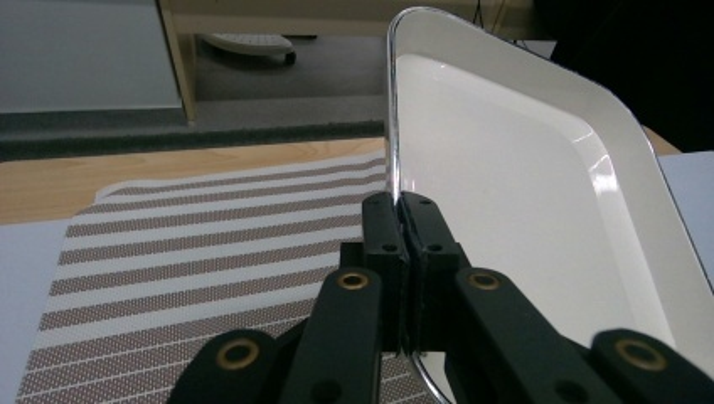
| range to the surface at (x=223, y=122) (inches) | 53.6 |
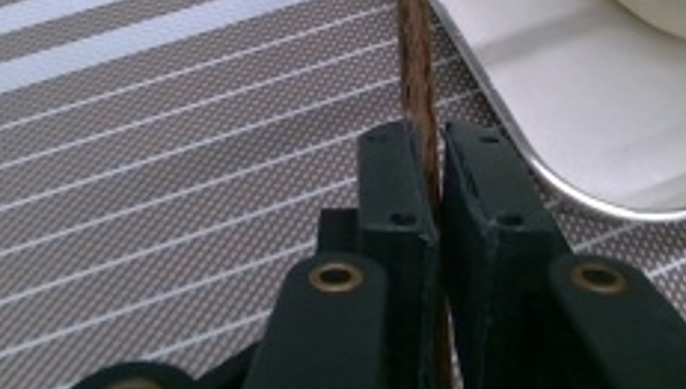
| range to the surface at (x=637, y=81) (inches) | 7.0 |
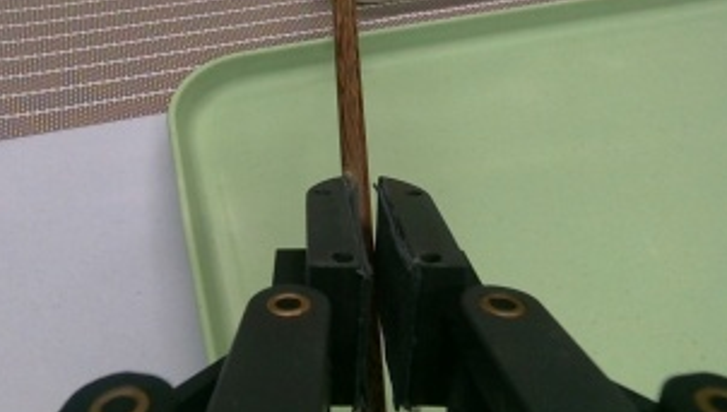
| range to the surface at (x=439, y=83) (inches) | 9.2 |
